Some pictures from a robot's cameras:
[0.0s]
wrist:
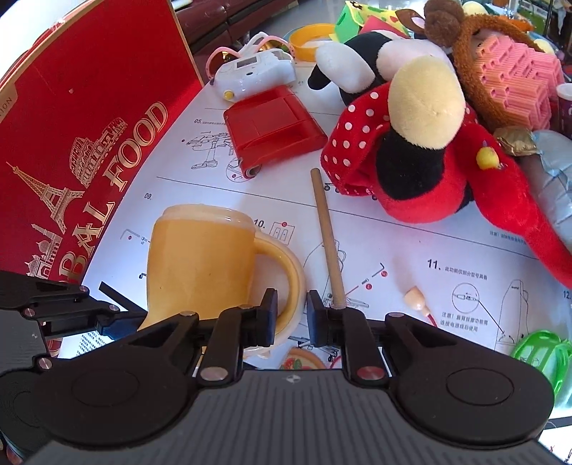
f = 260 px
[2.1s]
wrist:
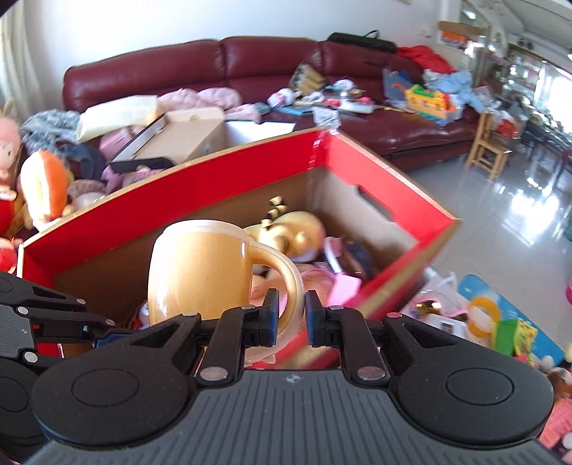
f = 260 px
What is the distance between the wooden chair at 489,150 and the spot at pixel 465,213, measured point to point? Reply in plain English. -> They're about 1.114 metres apart.
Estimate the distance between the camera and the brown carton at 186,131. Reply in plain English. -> That's 0.714 metres.
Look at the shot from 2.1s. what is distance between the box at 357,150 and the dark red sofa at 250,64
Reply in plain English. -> I get 1.344 metres.
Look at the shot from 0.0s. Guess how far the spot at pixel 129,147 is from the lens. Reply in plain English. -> Roughly 0.256 metres.
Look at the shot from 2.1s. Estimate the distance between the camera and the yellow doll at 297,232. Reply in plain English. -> Around 0.411 metres.
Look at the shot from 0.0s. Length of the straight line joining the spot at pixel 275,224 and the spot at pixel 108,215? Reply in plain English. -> That's roughly 0.203 metres.
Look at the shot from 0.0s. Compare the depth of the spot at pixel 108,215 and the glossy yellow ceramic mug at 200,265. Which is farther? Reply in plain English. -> The spot at pixel 108,215 is farther.
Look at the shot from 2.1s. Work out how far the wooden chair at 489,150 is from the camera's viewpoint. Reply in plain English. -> Somewhere near 2.038 metres.
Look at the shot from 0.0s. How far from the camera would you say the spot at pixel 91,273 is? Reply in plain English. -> About 0.222 metres.
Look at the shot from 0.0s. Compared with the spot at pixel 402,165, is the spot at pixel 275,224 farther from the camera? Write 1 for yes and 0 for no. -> 1
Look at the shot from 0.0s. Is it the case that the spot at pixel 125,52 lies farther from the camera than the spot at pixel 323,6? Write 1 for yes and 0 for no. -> 0
